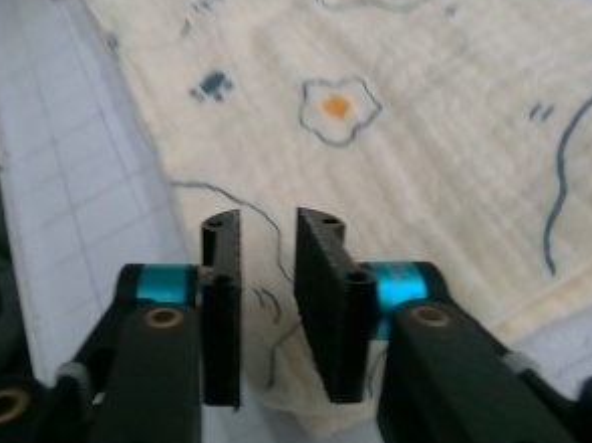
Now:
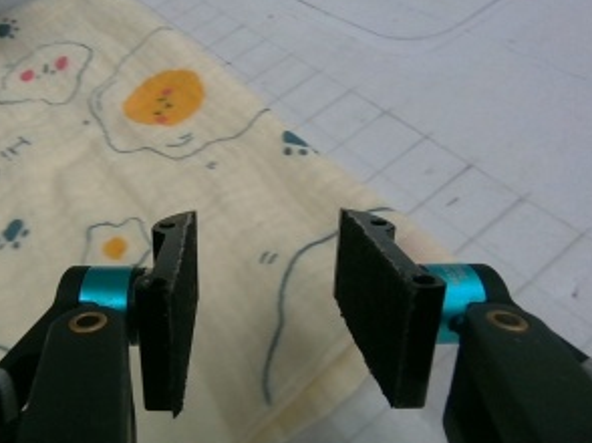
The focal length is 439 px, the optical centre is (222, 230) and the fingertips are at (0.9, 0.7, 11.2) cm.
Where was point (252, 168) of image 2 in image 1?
[508, 6]
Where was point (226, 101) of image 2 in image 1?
out of view
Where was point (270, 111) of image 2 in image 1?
out of view
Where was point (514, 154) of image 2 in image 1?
out of view
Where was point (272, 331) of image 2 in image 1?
[552, 197]
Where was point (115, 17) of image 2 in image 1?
out of view
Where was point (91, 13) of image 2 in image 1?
out of view
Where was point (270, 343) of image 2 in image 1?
[550, 209]
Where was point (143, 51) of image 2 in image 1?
out of view
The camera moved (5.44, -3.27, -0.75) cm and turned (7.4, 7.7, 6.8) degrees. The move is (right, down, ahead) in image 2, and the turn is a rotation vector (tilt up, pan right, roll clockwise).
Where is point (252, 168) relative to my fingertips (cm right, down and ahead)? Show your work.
In image 1: (508, 6)
Lens distortion: small
Corrected for the turn = (508, 6) rotated by (-7.4, -7.7, -6.8) degrees = (396, 61)
Parallax in x = 396 − 252 = 144 px
Pixels from centre = 396 − 222 = 174 px
Depth = (focal length × move right − pixels from centre × move ahead) ÷ parallax = (439 × 5.44 − 174 × (-0.75)) ÷ 144 = (2388.16 − (-130.5)) ÷ 144 = 2518.66 ÷ 144 = 17.5 cm
Right of the camera = (x − centre x) × depth ÷ focal length = (252 − 222) × 17.5 ÷ 439 = 1.2 cm
Down from the camera = (y − centre y) × depth ÷ focal length = (168 − 230) × 17.5 ÷ 439 = -2.5 cm
Offset = (right, down, depth) − fingertips = (1.2, -2.5, 17.5) − (0.9, 0.7, 11.2) = (0.3, -3.2, 6.3) cm
Would the fingertips close on that exact spot? no
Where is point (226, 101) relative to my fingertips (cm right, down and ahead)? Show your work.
In image 1: out of view, so can't triangulate
Depth by eye ≈ 18.6 cm
Right of the camera = (x − centre x) × depth ÷ focal length = (226 − 222) × 18.6 ÷ 439 = 0.2 cm
Down from the camera = (y − centre y) × depth ÷ focal length = (101 − 230) × 18.6 ÷ 439 = -5.5 cm
Offset = (right, down, depth) − fingertips = (0.2, -5.5, 18.6) − (0.9, 0.7, 11.2) = (-0.7, -6.2, 7.4) cm
Would the fingertips close on that exact spot? no
